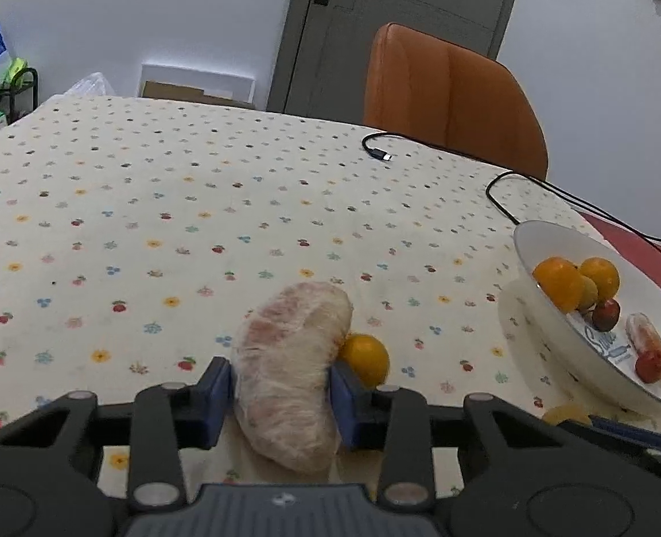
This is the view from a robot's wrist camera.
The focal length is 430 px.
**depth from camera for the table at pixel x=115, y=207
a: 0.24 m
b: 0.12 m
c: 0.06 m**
a

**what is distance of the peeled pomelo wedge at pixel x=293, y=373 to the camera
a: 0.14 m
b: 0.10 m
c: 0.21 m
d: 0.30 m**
a

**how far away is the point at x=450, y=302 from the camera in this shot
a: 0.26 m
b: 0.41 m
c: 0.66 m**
a

